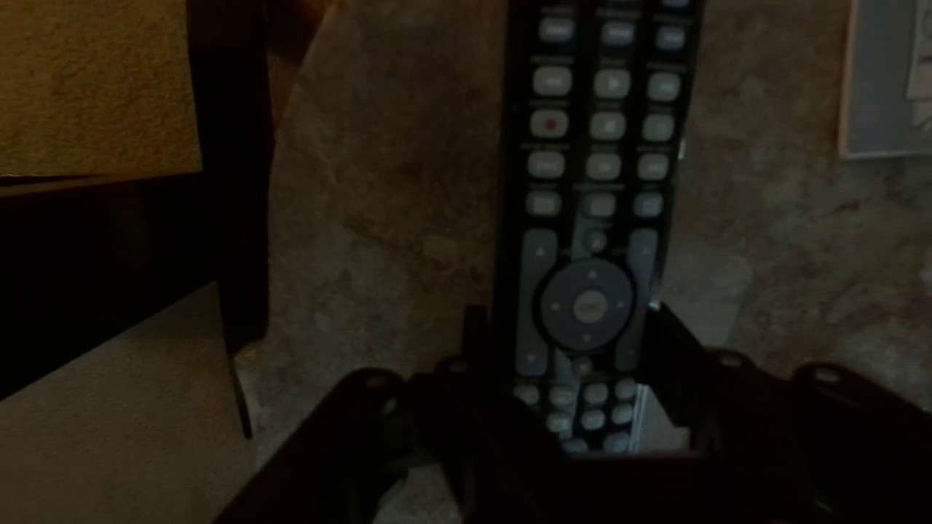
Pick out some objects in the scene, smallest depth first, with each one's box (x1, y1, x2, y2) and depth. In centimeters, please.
- gray booklet: [839, 0, 932, 159], 18.7 cm
- brown cushion: [0, 0, 200, 176], 72.5 cm

